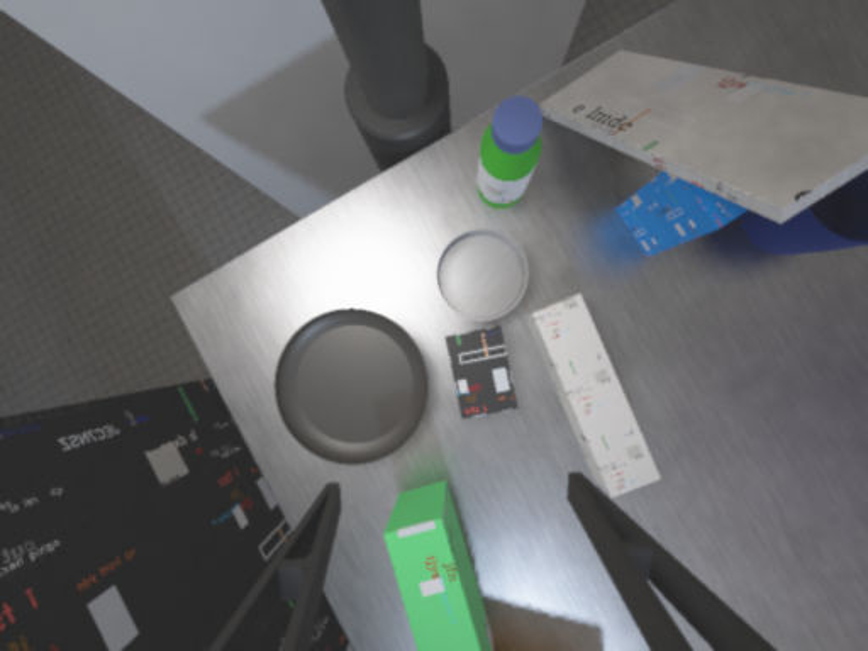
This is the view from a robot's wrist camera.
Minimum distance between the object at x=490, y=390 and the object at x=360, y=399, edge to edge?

Roughly 2.0 cm

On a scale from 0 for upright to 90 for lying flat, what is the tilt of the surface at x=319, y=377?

Roughly 90°

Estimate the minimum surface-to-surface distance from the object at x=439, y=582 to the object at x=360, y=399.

Roughly 3.6 cm

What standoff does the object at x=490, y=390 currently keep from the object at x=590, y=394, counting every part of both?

Roughly 2.3 cm

